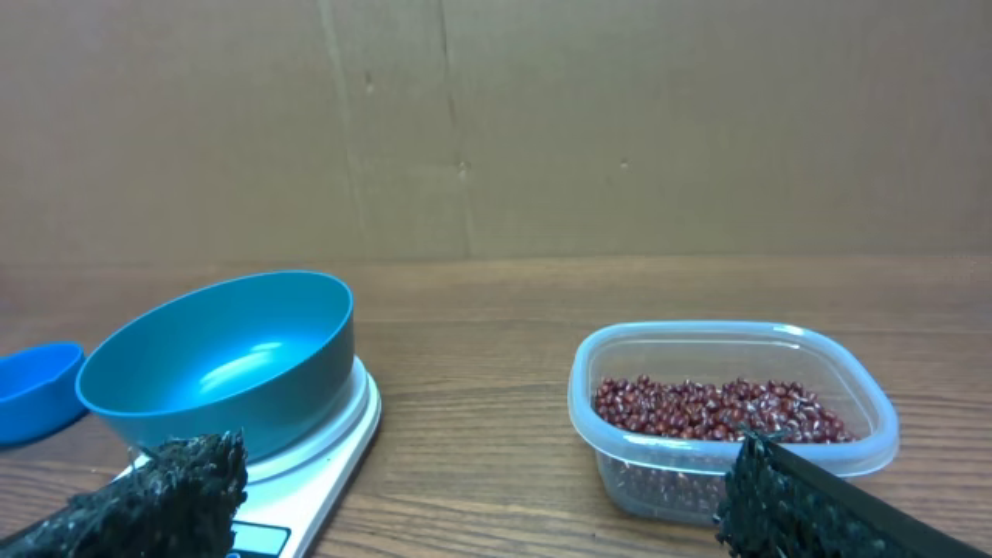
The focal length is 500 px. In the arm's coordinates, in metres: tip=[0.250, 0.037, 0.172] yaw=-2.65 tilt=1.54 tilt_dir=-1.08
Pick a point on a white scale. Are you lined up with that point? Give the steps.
White scale: at (298, 479)
Going straight down, the gripper lands: below the image
Error right in the image ≈ -0.138 m
Error up in the image ≈ 0.153 m
Image right, in the arm's axes = (cos(yaw), sin(yaw)) = (cos(-2.65), sin(-2.65)) = (-0.882, -0.472)
Image up, in the arm's axes = (-sin(yaw), cos(yaw)) = (0.472, -0.882)
Move = error right × image right + error up × image up = -0.138 × (-0.882, -0.472) + 0.153 × (0.472, -0.882) = (0.194, -0.070) m
Goal = tip + move = (0.250, 0.037) + (0.194, -0.070) = (0.444, -0.033) m
Length of the move = √(0.194² + (-0.070)²) = 0.206 m
Lined up (within 0.02 m)? 0.206 ≥ 0.02, so no
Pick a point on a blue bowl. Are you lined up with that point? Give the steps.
Blue bowl: at (233, 358)
Going straight down, the gripper lands: below the image
Error right in the image ≈ -0.221 m
Error up in the image ≈ 0.257 m
Image right, in the arm's axes = (cos(yaw), sin(yaw)) = (cos(-2.65), sin(-2.65)) = (-0.882, -0.472)
Image up, in the arm's axes = (-sin(yaw), cos(yaw)) = (0.472, -0.882)
Move = error right × image right + error up × image up = -0.221 × (-0.882, -0.472) + 0.257 × (0.472, -0.882) = (0.316, -0.122) m
Goal = tip + move = (0.250, 0.037) + (0.316, -0.122) = (0.566, -0.085) m
Length of the move = √(0.316² + (-0.122)²) = 0.339 m
Lined up (within 0.02 m)? 0.339 ≥ 0.02, so no
